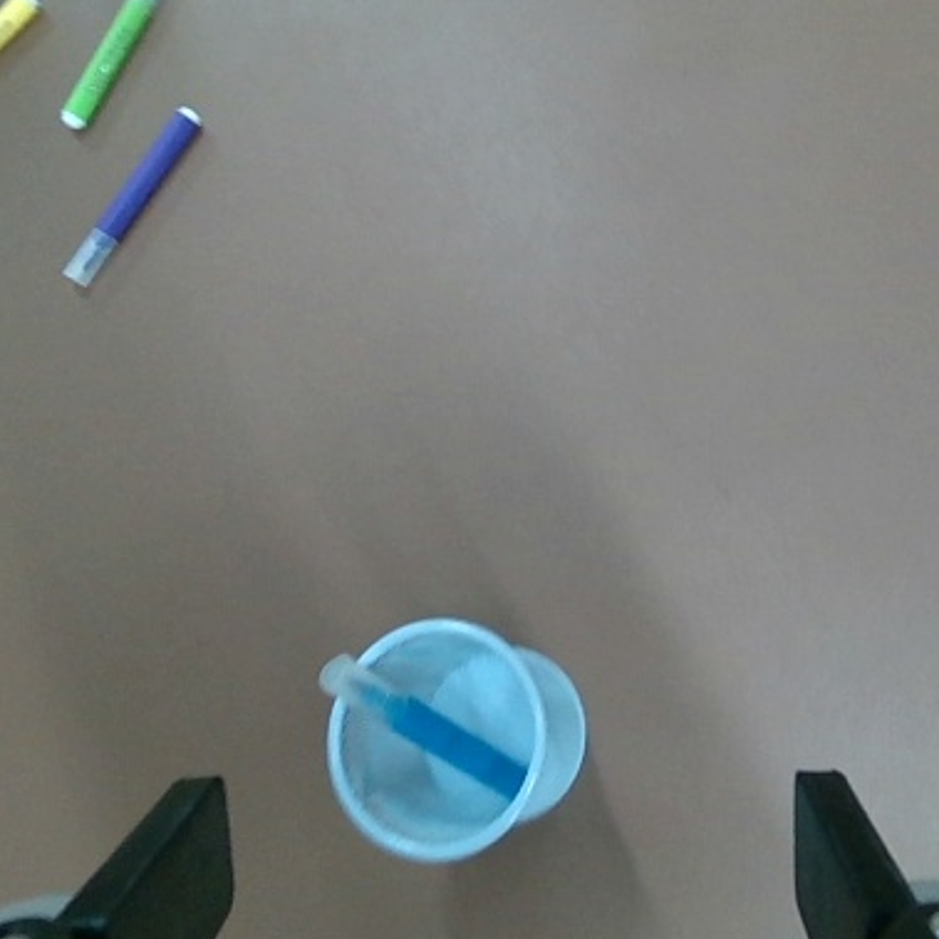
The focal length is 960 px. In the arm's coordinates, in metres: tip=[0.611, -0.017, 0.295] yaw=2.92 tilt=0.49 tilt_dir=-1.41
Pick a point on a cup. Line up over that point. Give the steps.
Cup: at (417, 808)
Going straight down, the gripper lands at: (676, 775)
Offset right in the picture ≈ -0.110 m
Offset up in the picture ≈ -0.012 m
Picture right, in the arm's axes = (cos(yaw), sin(yaw)) = (cos(2.92), sin(2.92)) = (-0.976, 0.220)
Picture up, in the arm's axes = (-sin(yaw), cos(yaw)) = (-0.220, -0.976)
Move = offset right * picture right + offset up * picture up = -0.110 * (-0.976, 0.220) + (-0.012) * (-0.220, -0.976) = (0.110, -0.012) m
Target = tip + move = (0.611, -0.017) + (0.110, -0.012) = (0.721, -0.029) m
Length of the move = sqrt(0.110^2 + (-0.012)^2) = 0.111 m
Lined up already (within 0.02 m)? 0.111 >= 0.02, so no
